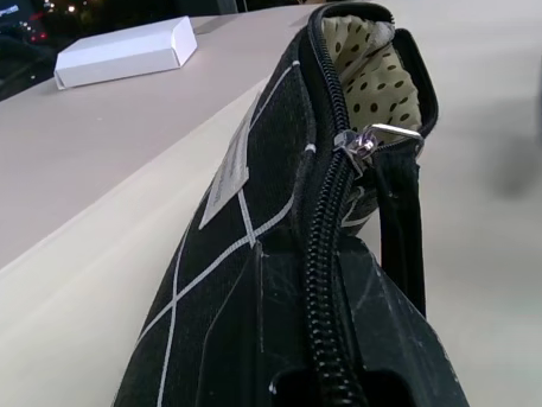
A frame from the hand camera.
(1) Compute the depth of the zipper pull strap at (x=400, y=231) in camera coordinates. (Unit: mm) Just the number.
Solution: 100
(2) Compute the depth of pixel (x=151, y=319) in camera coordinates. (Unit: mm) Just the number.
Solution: 146
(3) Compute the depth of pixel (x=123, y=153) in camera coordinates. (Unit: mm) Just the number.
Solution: 360
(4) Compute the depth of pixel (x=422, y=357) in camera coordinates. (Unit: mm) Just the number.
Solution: 62
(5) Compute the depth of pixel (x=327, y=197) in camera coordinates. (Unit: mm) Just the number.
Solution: 84
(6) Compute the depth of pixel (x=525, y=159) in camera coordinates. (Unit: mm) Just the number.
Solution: 237
